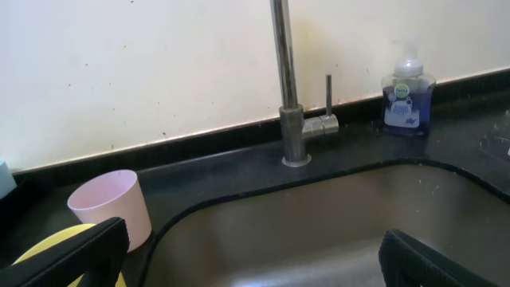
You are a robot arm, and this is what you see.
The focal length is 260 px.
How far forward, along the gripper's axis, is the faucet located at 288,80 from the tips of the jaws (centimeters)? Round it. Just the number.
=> 30
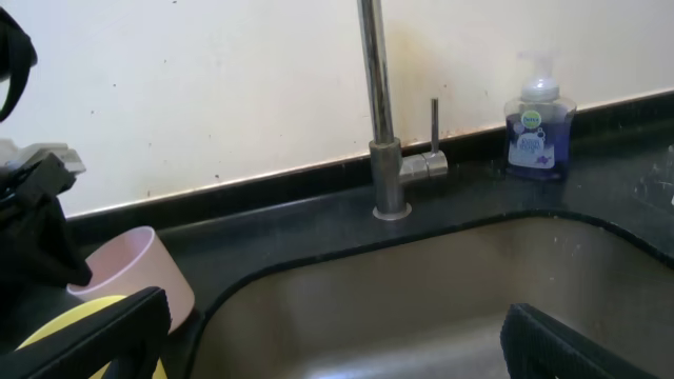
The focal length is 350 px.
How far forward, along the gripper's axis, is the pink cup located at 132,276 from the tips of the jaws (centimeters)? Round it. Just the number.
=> 14
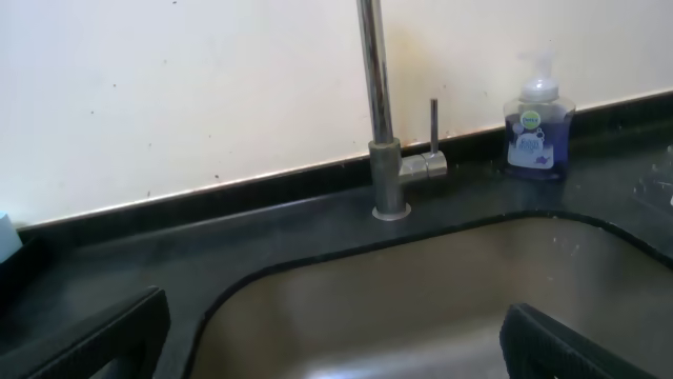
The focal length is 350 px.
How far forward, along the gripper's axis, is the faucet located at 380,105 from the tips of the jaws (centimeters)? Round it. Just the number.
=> 30
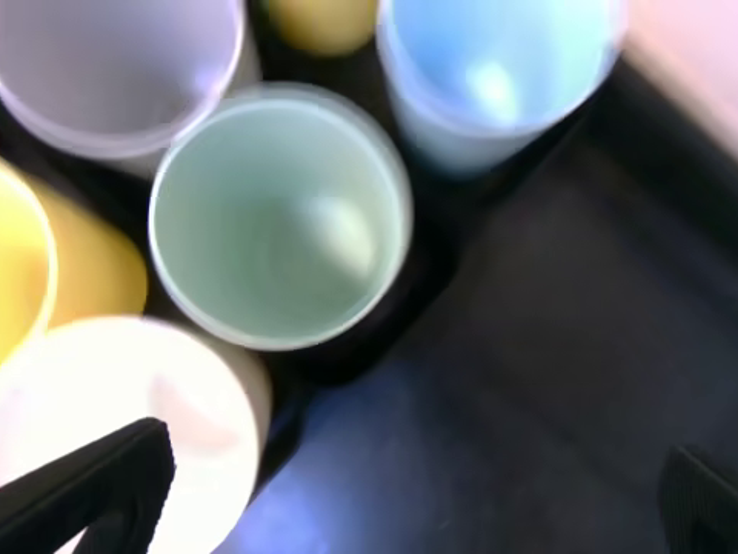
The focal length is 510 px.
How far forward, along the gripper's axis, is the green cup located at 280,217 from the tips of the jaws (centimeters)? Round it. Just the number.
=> 15
